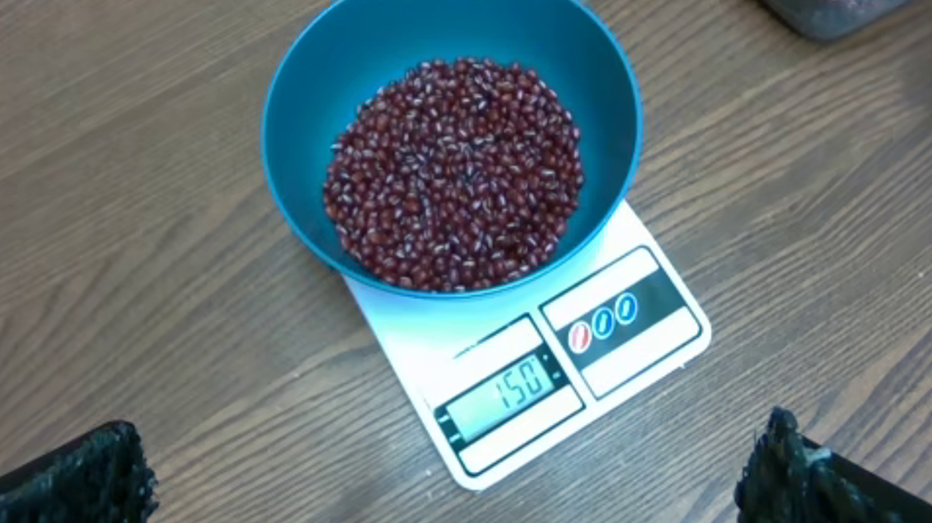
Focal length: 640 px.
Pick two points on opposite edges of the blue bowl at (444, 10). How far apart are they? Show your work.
True span ≈ 16.9 cm
Opposite edges: (262, 130), (641, 130)
Span in the image = 641 − 262 = 379 px
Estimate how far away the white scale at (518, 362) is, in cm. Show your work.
True span ≈ 15.2 cm
Opposite edges: (405, 390), (658, 246)
Span in the image = √((658 − 405)² + (390 − 246)²) = 291 px
Distance from the camera = focal length × true span ÷ span in the image = 640 × 15.2 ÷ 291 = 33.4 cm
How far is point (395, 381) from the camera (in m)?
0.34
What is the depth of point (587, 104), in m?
0.32
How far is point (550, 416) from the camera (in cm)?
31.4
